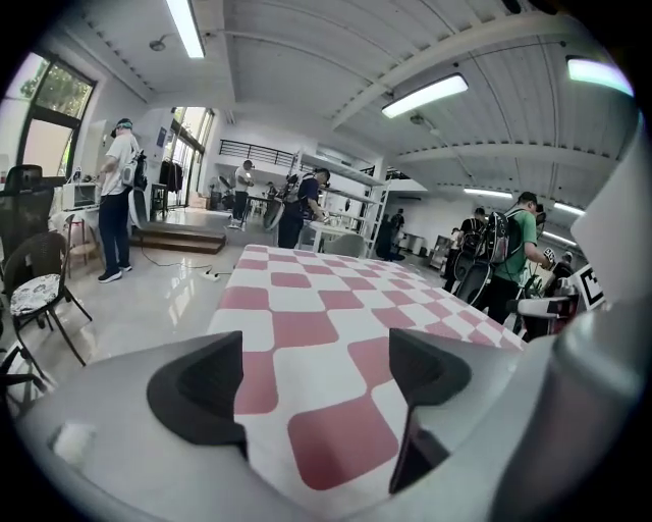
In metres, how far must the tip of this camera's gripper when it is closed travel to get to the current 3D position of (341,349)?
0.070

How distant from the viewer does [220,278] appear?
1.621 metres

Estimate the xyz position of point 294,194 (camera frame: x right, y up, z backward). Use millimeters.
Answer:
(-342, 840, -1929)

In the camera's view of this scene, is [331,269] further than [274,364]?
Yes

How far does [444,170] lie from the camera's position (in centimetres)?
305.2

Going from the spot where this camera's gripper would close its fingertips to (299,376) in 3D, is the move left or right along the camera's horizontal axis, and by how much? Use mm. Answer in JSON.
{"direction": "left", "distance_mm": 27}

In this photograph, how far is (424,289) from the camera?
1.383ft

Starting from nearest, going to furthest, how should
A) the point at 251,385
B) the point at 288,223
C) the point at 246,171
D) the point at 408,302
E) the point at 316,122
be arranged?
the point at 251,385 < the point at 408,302 < the point at 288,223 < the point at 316,122 < the point at 246,171

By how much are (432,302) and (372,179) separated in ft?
10.708

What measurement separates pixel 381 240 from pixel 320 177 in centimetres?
199.0

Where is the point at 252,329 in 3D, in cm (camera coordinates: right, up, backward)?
(-7.8, -8.1, -15.7)

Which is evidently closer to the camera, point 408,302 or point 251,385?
point 251,385

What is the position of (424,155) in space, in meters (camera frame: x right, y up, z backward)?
(2.305, 2.288, -2.682)

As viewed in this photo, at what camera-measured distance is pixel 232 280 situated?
248mm

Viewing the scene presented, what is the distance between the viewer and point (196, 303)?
1134 mm

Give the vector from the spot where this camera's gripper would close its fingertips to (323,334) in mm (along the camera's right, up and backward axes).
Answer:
(-5, -40, -65)

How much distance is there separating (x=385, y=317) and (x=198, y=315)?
1.411 metres

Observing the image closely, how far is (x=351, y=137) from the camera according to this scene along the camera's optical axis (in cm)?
282.2

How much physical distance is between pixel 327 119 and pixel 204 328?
12.747 ft

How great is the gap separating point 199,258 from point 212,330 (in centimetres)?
242.3

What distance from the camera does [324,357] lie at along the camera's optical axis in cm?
14.3

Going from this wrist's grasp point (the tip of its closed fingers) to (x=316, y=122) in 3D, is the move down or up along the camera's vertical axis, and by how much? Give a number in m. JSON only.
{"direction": "up", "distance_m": 2.901}

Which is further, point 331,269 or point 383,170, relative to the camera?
point 383,170

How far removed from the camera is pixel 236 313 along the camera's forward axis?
6.89 inches

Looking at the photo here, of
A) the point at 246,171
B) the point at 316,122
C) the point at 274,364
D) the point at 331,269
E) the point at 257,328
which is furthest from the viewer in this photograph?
the point at 246,171

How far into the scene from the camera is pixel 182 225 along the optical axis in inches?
100.25

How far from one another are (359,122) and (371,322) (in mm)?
3602
